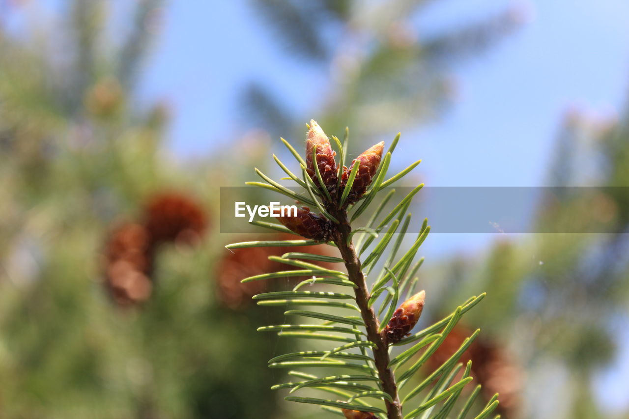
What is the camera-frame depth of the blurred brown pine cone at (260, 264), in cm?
65.8
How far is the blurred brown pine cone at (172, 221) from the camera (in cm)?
79.1
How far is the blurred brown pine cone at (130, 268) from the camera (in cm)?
75.1
